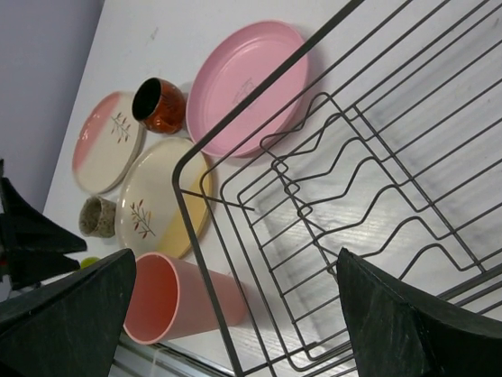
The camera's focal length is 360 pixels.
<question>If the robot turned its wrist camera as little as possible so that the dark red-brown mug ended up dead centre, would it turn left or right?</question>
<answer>Left.</answer>
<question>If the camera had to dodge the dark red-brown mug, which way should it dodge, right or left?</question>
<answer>Right.</answer>
